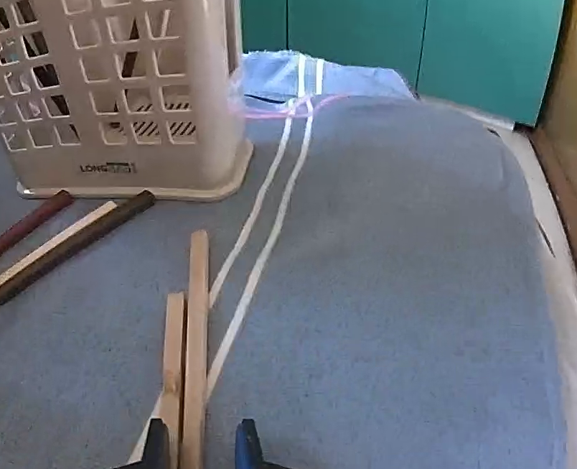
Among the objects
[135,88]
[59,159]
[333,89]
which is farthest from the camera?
[333,89]

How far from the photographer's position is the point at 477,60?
4.133ft

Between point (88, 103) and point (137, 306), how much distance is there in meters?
0.098

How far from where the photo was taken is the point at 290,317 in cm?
16.1

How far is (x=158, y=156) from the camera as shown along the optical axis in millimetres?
202

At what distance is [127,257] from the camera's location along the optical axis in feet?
0.602

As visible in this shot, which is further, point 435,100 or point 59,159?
point 435,100

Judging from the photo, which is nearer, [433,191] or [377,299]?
[377,299]

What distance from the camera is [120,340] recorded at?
0.150 m

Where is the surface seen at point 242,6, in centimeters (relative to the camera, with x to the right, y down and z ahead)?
(-11.5, -76.3, 132.9)

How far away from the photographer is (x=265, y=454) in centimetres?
12.1

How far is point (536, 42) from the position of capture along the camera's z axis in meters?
1.150

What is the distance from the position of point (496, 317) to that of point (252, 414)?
0.105 m

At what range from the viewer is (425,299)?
16.9 centimetres

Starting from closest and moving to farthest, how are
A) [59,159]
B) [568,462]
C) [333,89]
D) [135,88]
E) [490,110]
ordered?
[568,462], [135,88], [59,159], [333,89], [490,110]

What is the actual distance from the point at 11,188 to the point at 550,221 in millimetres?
1172

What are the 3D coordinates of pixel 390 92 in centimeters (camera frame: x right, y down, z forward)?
(7.3, -10.0, 29.4)

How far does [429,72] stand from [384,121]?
1248 millimetres

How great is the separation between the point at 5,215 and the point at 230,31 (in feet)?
0.498

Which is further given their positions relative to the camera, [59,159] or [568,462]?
[59,159]

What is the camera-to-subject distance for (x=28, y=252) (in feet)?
0.606

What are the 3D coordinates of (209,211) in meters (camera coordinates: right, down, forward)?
(-0.037, -0.011, 0.208)

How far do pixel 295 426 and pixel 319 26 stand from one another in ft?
4.617
